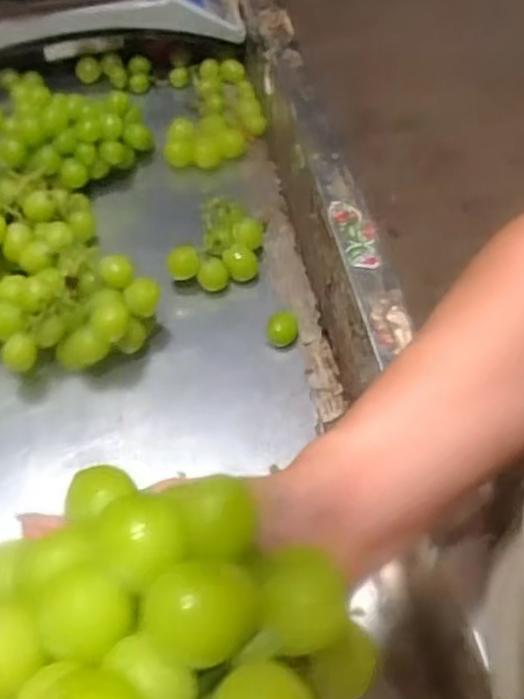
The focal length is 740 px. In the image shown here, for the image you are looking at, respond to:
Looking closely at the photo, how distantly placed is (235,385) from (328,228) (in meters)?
0.136

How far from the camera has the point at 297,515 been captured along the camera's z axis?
0.967 feet

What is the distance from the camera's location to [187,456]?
52.6 cm

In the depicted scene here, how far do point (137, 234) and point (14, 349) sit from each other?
177 mm

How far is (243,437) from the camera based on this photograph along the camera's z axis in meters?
0.532

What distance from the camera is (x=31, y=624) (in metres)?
0.203

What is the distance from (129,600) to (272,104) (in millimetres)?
537

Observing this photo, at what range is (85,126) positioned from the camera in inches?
24.25

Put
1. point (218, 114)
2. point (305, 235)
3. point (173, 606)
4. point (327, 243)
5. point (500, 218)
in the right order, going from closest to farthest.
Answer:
point (173, 606), point (327, 243), point (305, 235), point (218, 114), point (500, 218)

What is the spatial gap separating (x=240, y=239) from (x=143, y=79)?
0.823ft

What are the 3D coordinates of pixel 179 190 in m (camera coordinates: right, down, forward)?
(-0.079, -0.152, 0.687)

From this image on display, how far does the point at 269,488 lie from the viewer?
0.296 meters

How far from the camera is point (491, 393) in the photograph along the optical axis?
0.315 metres

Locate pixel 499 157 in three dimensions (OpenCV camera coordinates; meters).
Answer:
(0.655, -0.532, 2.016)

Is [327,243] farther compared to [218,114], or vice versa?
[218,114]

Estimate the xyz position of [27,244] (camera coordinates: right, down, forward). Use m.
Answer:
(-0.183, -0.082, 0.564)

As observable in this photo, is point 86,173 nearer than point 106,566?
No

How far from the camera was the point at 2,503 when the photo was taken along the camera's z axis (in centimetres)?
50.7

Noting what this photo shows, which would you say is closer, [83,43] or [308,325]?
[308,325]

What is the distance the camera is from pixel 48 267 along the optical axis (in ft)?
1.810

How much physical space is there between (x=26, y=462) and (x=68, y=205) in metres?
0.207

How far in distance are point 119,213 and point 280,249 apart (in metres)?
0.153

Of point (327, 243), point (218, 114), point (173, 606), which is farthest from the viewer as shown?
point (218, 114)
